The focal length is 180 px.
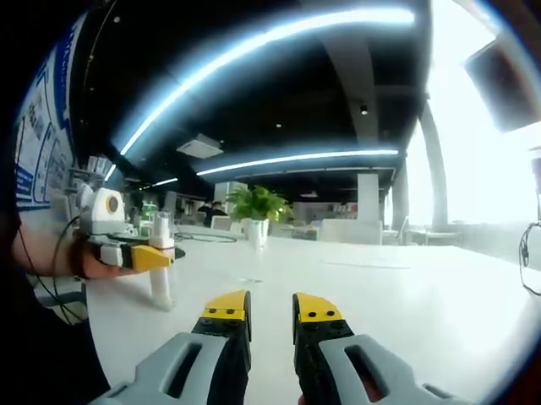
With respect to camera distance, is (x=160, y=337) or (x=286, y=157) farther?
(x=286, y=157)

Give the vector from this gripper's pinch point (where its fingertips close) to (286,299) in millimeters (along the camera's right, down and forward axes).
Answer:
(1, 87, 125)

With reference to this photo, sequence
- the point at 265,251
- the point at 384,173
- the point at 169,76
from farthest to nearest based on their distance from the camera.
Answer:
the point at 384,173 → the point at 169,76 → the point at 265,251

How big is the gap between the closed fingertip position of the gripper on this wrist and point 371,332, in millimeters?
125

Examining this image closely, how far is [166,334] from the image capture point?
118 millimetres

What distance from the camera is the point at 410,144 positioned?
9.404 feet

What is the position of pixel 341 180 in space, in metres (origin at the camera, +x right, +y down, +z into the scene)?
(1.930, -0.876, 5.256)

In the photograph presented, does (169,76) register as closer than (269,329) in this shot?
No

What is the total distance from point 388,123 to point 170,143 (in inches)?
181.17

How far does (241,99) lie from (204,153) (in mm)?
1927

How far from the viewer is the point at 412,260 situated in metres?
0.488

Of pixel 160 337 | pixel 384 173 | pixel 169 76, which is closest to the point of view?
pixel 160 337

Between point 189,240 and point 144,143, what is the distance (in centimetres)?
409.9

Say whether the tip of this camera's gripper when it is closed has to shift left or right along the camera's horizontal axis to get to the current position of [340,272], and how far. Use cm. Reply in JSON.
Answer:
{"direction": "right", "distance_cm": 14.4}

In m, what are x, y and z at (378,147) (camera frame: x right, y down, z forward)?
(2.177, -1.351, 3.356)

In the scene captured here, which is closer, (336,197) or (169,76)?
(169,76)

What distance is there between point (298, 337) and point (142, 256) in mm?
170

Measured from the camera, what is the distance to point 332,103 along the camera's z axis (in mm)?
2383

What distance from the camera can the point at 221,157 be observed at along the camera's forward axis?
4265mm

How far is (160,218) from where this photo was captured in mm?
173

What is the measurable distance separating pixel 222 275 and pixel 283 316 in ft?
0.633

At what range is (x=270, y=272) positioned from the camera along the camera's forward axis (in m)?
0.403

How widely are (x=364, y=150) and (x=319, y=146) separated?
1.019 metres

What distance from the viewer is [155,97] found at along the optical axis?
1.986 meters

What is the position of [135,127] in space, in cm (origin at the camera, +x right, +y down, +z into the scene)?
(-301.5, -170.0, 257.2)

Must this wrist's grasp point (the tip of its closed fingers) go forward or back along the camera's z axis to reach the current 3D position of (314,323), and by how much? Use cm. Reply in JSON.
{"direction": "back", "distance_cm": 5.7}

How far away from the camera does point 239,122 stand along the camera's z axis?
3.002m
